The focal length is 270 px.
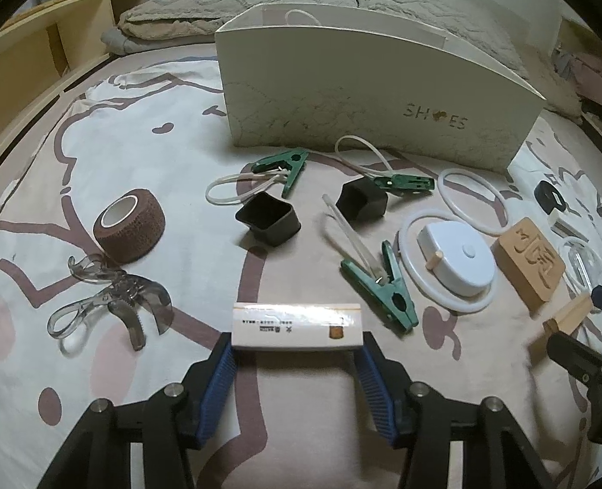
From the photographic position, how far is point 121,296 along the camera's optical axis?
11.7cm

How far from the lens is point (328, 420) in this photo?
0.323 feet

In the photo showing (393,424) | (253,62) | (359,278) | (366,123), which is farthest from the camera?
(366,123)

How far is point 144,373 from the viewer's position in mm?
103

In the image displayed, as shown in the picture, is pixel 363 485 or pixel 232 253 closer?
pixel 363 485

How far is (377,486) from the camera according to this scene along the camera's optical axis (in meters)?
0.078

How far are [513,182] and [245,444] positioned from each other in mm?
346

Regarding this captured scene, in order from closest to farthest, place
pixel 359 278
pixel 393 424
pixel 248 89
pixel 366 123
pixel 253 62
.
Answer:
pixel 393 424
pixel 359 278
pixel 253 62
pixel 248 89
pixel 366 123

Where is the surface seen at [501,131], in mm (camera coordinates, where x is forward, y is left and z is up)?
(189, -197, 118)

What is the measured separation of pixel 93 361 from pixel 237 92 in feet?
0.694

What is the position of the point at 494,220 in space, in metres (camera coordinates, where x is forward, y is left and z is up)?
(0.186, -0.168, 0.025)

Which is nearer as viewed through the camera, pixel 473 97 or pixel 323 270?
pixel 323 270

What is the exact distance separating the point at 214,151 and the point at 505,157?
298 mm

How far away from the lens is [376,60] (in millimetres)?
156

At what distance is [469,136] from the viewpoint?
7.96 inches

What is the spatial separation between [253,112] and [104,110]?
9.40 inches

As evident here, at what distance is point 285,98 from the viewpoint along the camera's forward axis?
0.190 meters

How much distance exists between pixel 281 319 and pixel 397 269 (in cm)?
7.0

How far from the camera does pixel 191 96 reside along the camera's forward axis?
0.291 m

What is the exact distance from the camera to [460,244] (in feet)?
0.485

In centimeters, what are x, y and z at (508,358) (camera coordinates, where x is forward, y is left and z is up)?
(11.5, -13.0, -6.5)

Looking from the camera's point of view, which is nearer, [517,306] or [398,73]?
[517,306]

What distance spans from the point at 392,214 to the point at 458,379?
11.6 centimetres
